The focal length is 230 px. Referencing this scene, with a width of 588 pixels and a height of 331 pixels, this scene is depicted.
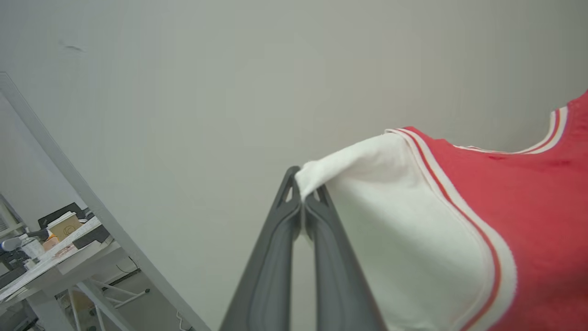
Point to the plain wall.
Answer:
(183, 91)

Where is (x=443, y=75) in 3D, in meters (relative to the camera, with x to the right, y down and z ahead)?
(0.249, -0.138, 0.363)

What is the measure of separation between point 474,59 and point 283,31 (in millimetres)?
319

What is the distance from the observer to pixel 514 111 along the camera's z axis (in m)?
0.358

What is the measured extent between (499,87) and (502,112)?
4.2cm

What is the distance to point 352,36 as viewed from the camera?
0.342 metres

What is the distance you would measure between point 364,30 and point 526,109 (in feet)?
0.998

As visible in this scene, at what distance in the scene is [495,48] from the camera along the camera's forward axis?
14.22 inches

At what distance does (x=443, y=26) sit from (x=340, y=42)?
7.09 inches

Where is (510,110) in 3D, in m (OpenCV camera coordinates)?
(0.361, -0.080, 0.357)

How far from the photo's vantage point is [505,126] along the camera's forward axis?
0.364 metres

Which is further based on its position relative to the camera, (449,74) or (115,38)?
(449,74)

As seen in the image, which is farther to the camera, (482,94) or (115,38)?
(482,94)

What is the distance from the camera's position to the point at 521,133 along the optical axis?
1.206 ft

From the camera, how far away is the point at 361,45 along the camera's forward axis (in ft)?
1.140

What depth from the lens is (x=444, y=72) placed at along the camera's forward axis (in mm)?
363

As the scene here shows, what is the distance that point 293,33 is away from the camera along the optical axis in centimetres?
32.8

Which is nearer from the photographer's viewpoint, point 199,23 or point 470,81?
point 199,23
